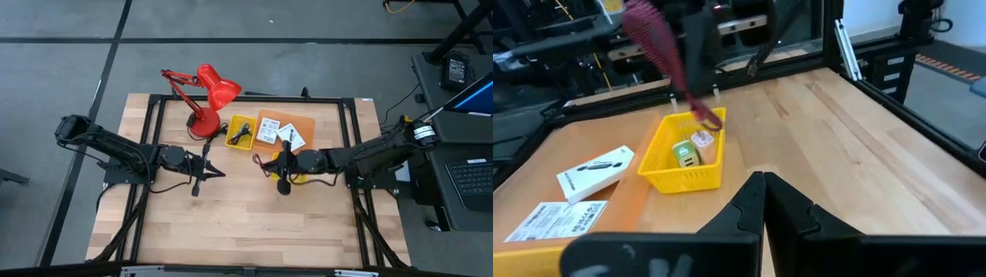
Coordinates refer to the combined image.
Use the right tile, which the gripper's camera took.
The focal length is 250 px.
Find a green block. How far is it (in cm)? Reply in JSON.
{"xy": [686, 154], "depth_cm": 38.1}
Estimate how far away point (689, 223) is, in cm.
31.6
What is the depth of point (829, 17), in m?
0.576
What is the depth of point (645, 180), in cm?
36.5
